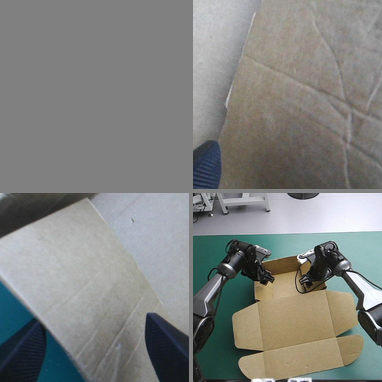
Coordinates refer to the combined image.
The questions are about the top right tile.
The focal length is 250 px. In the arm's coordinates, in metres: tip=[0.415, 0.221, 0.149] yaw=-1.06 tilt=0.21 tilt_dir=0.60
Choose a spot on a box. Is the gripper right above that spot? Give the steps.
Box: pixel (328, 111)
Going straight down, the gripper lands at: (290, 159)
Offset right in the image: about 0.015 m
Offset up in the image: about 0.028 m
Image right, in the arm's axes = (cos(yaw), sin(yaw)) = (cos(-1.06), sin(-1.06)) = (0.489, -0.872)
Image up, in the arm's axes = (-sin(yaw), cos(yaw)) = (0.872, 0.489)
Move = offset right * image right + offset up * image up = 0.015 * (0.489, -0.872) + 0.028 * (0.872, 0.489) = (0.032, 0.001) m
Target = tip + move = (0.415, 0.221) + (0.032, 0.001) = (0.447, 0.222) m
Length of the move = sqrt(0.032^2 + 0.001^2) = 0.032 m
Lined up (within 0.02 m)? 0.032 >= 0.02, so no
